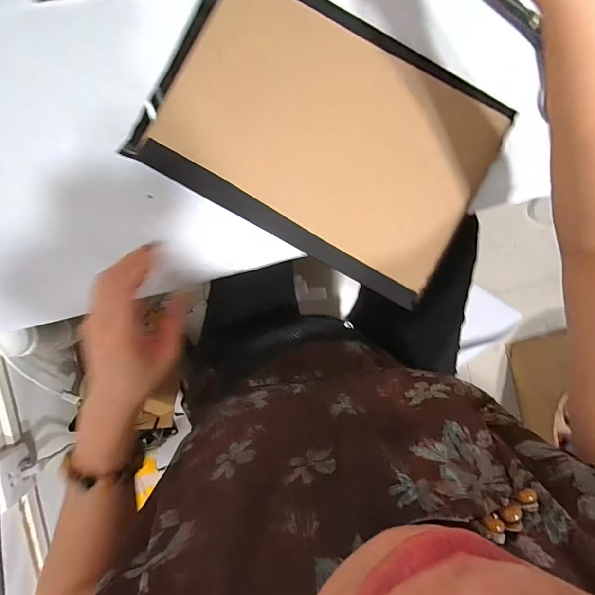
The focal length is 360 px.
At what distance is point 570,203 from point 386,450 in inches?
10.38

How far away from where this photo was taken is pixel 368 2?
41.4 cm

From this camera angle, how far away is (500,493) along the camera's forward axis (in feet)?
0.668

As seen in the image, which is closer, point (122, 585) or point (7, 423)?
point (122, 585)

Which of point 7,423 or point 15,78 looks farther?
point 7,423

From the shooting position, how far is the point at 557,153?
1.031ft

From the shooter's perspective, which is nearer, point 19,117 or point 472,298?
point 19,117

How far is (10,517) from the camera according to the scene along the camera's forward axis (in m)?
0.646

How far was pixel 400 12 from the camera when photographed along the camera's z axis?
0.418 meters

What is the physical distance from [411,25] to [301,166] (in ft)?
0.687

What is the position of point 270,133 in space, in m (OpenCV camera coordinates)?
(-0.031, -0.187, 0.406)

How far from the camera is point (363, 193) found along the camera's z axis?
0.427m

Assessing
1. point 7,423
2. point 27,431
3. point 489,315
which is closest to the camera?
point 7,423

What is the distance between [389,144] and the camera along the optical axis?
1.378ft

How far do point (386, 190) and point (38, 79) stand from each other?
1.354 ft

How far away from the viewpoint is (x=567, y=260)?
0.340 metres

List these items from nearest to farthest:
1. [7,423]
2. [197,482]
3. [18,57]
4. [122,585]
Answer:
[122,585]
[197,482]
[18,57]
[7,423]

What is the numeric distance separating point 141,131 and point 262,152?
136mm

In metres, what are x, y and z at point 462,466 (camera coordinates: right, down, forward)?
(0.099, 0.101, 0.224)

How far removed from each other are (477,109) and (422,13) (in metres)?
0.132

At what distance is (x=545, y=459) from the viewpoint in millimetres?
225

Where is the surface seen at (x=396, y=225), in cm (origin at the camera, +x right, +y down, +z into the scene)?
(11.6, -8.4, 42.6)

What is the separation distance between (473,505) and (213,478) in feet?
0.538
